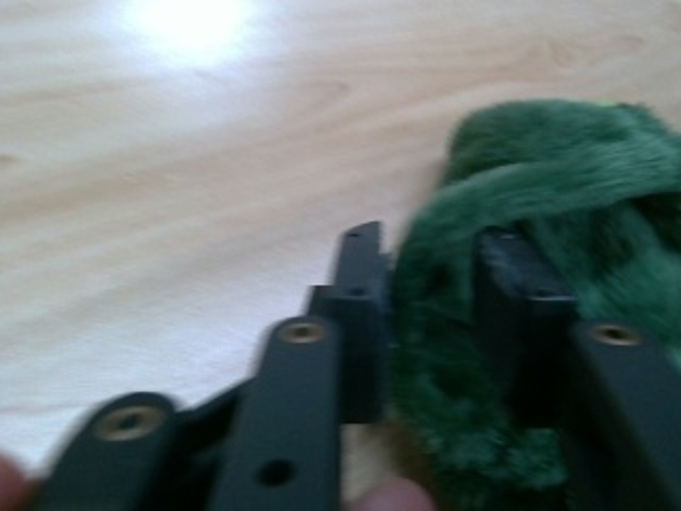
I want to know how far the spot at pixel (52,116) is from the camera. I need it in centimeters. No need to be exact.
13 cm.
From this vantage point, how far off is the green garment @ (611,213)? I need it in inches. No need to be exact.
4 in.
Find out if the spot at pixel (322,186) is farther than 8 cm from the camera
Yes.
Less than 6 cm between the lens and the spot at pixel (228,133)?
No.
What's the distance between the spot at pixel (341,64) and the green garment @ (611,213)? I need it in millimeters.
103 mm.
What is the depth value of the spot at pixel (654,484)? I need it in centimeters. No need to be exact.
4 cm.
